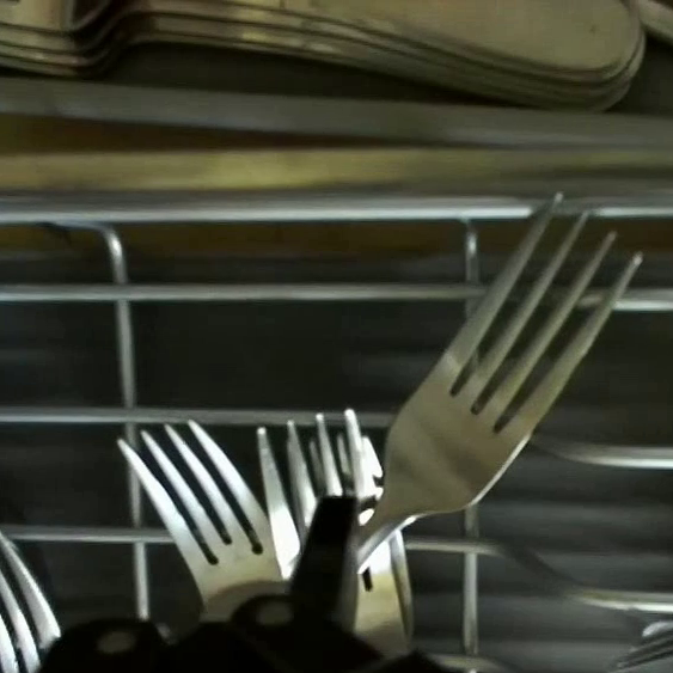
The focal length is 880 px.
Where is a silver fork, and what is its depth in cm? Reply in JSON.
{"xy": [473, 410], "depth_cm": 19.6}
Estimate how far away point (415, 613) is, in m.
0.231
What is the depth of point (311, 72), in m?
0.240
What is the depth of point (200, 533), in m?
0.222
